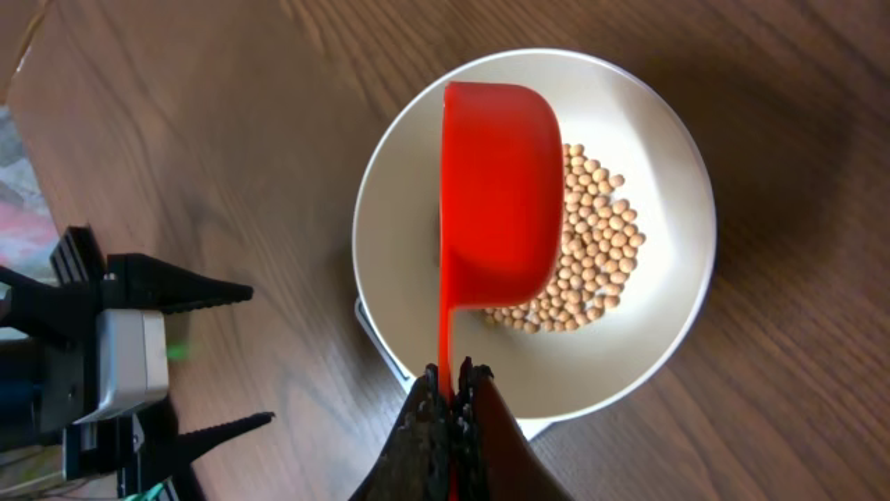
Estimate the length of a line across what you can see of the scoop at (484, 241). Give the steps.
Physical span ≈ 2.5 cm
Edges: (441, 241), (557, 243)
Span in the image = sqrt((557 - 441)^2 + (243 - 241)^2) = 116 px
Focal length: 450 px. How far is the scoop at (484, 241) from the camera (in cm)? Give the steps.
Distance = focal length * physical span / span in the image = 450 * 2.5 / 116 = 9.7 cm
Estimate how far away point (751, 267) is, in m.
0.243
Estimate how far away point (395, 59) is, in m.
0.362
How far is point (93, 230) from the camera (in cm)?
56.4
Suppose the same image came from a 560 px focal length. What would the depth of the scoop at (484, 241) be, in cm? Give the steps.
Distance = focal length * physical span / span in the image = 560 * 2.5 / 116 = 12.1 cm
